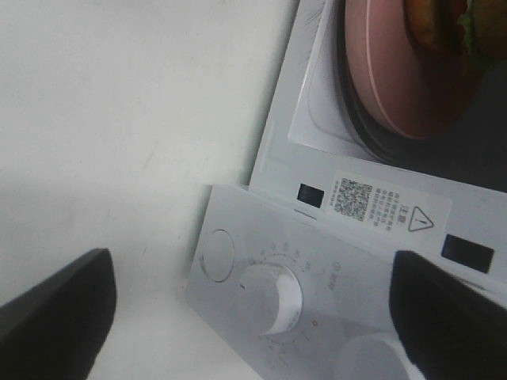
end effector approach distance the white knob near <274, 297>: 0.07 m
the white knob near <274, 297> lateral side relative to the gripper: Right
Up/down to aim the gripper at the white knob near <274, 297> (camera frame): Down
